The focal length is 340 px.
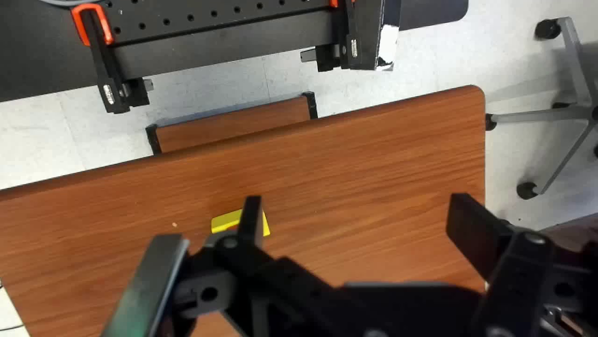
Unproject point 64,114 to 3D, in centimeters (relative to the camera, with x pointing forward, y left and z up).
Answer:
(101.4, 69.6, 16.2)

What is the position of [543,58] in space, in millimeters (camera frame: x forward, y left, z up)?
(1254, -891, 405)

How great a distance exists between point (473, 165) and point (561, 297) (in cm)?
38.0

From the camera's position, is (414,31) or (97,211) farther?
(414,31)

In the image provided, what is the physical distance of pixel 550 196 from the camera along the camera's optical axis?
4.744ft

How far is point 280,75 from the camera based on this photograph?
109.6cm

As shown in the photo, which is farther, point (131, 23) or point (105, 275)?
point (105, 275)

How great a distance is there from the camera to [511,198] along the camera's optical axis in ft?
4.612

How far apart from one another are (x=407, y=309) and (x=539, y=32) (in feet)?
4.876

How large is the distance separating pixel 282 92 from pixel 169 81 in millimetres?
347

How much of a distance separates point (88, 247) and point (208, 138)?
0.696 m

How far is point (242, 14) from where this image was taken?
0.382m

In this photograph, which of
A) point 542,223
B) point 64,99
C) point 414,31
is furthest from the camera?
point 542,223

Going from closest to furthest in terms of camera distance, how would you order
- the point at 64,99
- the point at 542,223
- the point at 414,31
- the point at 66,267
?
the point at 66,267, the point at 64,99, the point at 414,31, the point at 542,223

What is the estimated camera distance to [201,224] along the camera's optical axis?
1.327 ft

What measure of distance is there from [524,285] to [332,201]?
0.346 metres

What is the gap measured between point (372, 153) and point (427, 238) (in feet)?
0.513

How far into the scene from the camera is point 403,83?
46.45 inches

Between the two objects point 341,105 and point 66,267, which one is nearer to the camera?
point 66,267

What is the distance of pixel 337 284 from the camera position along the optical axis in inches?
18.55

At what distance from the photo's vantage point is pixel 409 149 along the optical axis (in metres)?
0.433

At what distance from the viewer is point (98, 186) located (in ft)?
1.201

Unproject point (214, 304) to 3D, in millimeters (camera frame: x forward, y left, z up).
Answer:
(114, 28, -45)
